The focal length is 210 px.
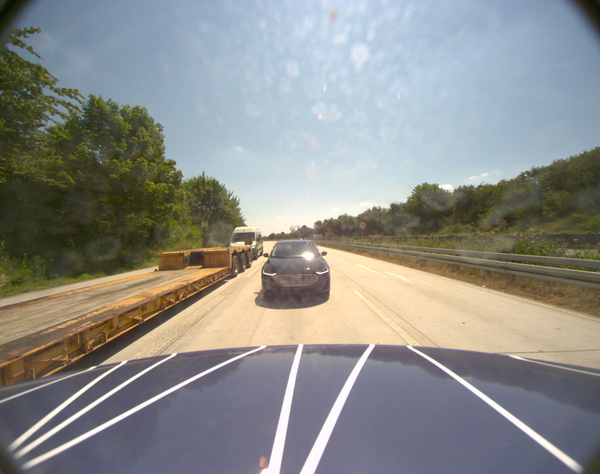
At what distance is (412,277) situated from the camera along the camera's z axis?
8107 mm

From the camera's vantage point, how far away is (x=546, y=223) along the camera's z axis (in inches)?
738

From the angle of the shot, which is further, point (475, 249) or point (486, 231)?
point (486, 231)

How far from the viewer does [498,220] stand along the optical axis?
2160 centimetres

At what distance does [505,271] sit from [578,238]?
1728cm

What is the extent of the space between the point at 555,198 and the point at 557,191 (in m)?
3.17

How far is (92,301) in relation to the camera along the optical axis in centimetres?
436

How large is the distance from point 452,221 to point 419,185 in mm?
10651

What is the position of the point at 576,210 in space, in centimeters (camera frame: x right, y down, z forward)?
(2263, -237, 1733)

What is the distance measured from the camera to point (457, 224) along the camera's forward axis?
28.0 meters

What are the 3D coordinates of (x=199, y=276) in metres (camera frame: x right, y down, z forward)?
(-3.23, 1.19, 6.68)

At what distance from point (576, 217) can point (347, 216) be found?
58.5 m

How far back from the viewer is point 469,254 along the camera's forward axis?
809 cm

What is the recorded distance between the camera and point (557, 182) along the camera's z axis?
20.1 m

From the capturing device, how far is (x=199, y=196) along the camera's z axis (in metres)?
34.7

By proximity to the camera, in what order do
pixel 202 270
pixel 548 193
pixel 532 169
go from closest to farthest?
pixel 202 270 → pixel 548 193 → pixel 532 169

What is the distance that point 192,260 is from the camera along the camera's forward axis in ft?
27.5

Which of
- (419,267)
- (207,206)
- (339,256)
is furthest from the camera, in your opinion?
(207,206)

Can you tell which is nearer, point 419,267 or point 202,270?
point 202,270

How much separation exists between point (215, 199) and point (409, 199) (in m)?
34.9

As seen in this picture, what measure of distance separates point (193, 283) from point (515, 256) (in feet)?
31.0

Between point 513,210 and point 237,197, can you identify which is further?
point 237,197

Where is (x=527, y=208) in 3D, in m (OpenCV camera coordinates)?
(22.31, -3.02, 20.77)
